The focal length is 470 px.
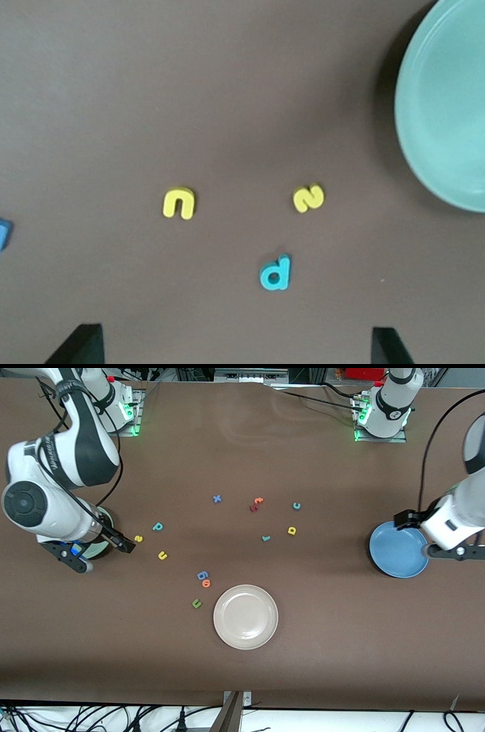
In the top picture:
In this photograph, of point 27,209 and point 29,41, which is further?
point 27,209

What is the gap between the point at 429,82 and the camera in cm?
35.3

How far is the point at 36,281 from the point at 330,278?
9.89 inches

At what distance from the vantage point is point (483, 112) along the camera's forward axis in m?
0.364

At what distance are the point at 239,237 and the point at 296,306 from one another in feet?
0.289

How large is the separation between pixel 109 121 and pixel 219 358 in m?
0.239

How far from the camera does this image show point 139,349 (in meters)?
0.429

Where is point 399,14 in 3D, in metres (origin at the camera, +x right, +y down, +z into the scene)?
(0.119, -0.126, 0.339)

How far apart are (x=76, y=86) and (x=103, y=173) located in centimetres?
6.9

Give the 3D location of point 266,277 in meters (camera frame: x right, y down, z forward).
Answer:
(0.021, 0.082, 0.403)

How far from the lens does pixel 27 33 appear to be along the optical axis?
33.3 cm

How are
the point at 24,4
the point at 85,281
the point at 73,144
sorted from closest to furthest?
the point at 24,4 < the point at 73,144 < the point at 85,281

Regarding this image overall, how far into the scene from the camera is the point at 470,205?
0.375 meters

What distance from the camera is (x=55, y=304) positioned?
40.9cm

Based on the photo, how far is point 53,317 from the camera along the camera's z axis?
413mm

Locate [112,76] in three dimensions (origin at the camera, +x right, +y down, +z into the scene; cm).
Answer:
(-9.6, -7.8, 34.6)

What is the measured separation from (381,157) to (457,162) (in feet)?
0.214

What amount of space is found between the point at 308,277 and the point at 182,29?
0.234 m

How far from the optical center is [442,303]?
1.413 ft

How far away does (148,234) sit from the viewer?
39.1 centimetres

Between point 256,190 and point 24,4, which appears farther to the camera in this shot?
point 256,190

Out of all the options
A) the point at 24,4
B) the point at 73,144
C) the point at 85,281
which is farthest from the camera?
the point at 85,281

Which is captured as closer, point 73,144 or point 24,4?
point 24,4
